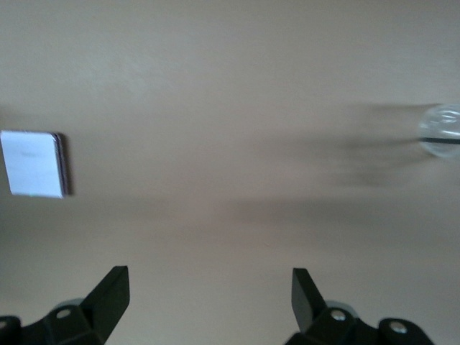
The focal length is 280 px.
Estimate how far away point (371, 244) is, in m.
0.376
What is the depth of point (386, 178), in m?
0.352
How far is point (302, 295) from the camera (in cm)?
12.4
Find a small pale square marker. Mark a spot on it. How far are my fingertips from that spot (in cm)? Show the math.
Where the fingertips would meet: at (213, 274), depth ≈ 16.4 cm
Small pale square marker: at (32, 154), depth ≈ 35.2 cm
Forward = object depth - fingertip depth = 35.2 - 16.4 = 18.8 cm
Right of the fingertips ≈ -24.3 cm
Down from the fingertips ≈ -8.5 cm
Total distance = √(forward² + right² + down²) = √(18.8² + (-24.3)² + (-8.5)²) = 31.9 cm
